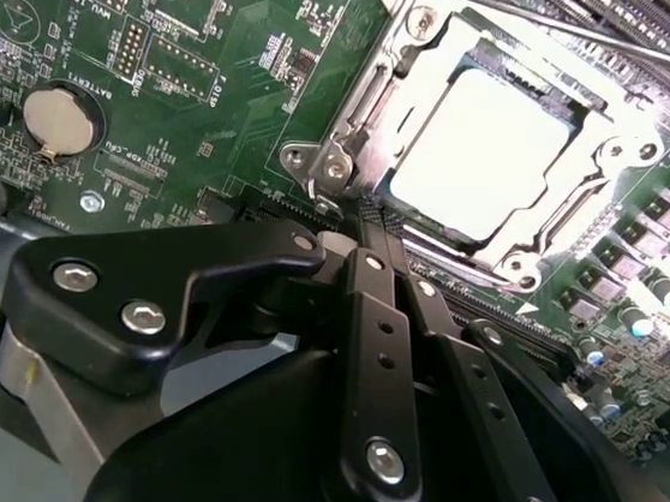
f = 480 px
From the viewpoint, point column 46, row 205 is farther than point column 456, row 396 by approximately 75 millimetres.
From the viewpoint, point column 317, row 179 is farther than point column 472, row 28 by approximately 23 millimetres.
From the viewpoint, point column 636, row 270 is farther than point column 508, row 82 by approximately 27 millimetres.
The straight-line distance between point column 472, row 28 and point column 317, row 179 is 60 millimetres.
Looking through the camera, point column 525, row 153 is about 140 millimetres away.
The straight-line distance between point column 456, row 396 and point column 636, row 270 is 113 millimetres.
